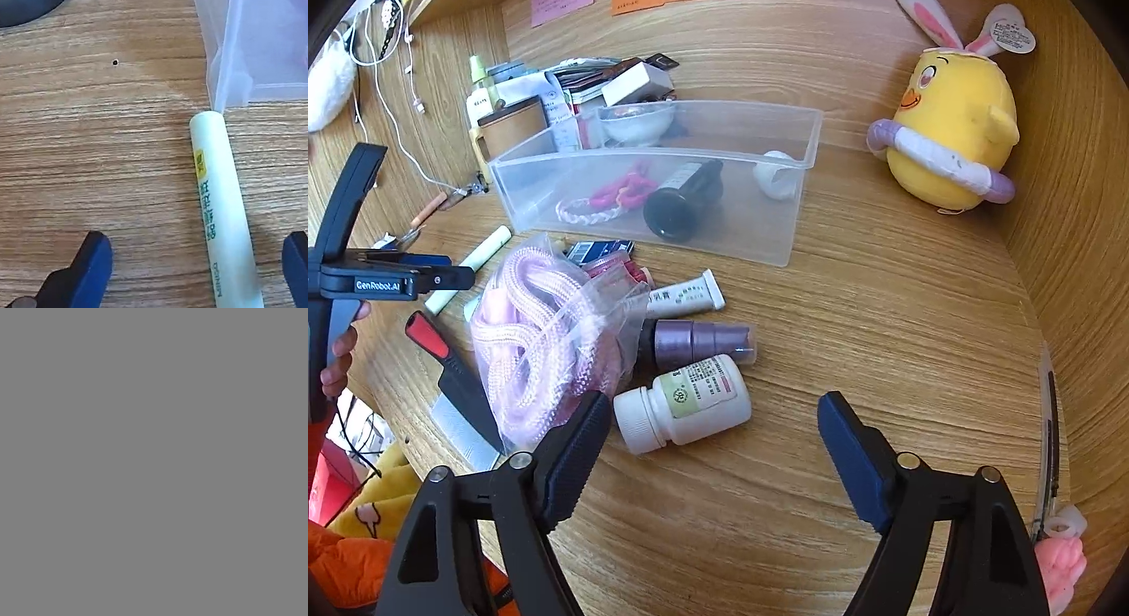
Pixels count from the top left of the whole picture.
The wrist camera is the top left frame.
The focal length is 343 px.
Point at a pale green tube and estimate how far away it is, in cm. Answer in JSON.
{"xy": [231, 248], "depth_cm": 11.3}
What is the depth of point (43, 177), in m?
0.138
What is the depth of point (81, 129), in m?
0.153
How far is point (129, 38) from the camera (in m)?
0.189
